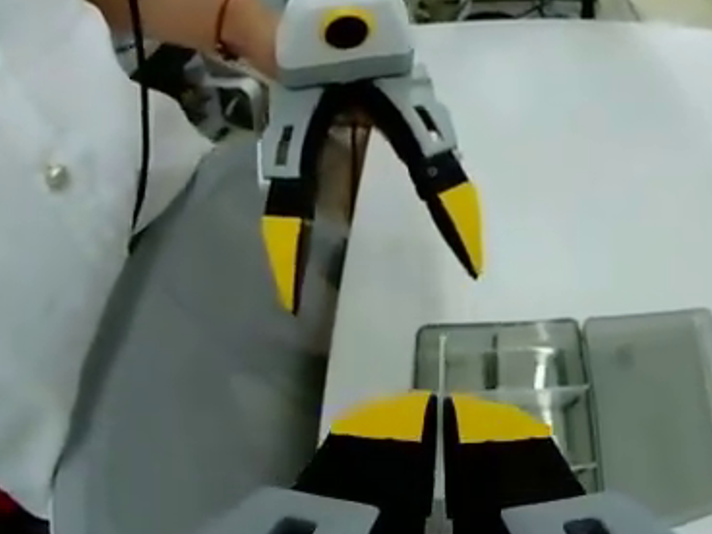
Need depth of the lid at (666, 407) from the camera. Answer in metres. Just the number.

0.218

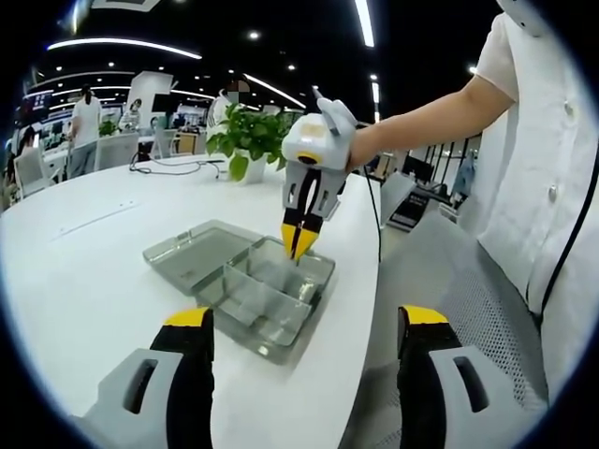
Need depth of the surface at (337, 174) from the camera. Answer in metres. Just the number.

0.244

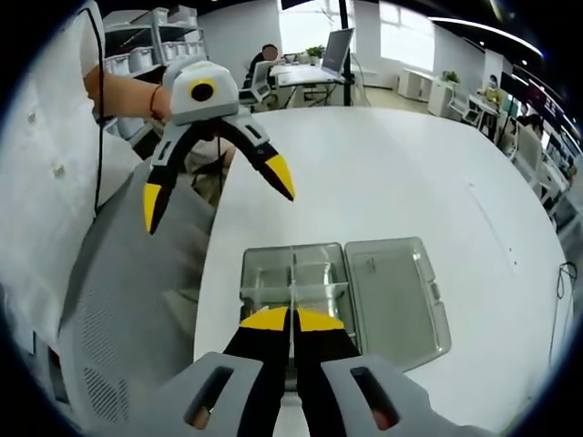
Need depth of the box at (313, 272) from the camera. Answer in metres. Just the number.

0.246

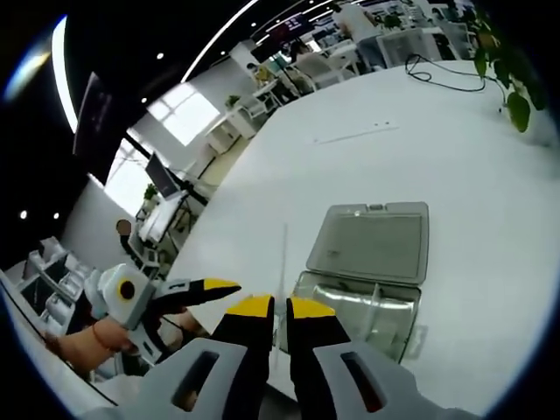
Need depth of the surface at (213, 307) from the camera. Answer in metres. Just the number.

0.377

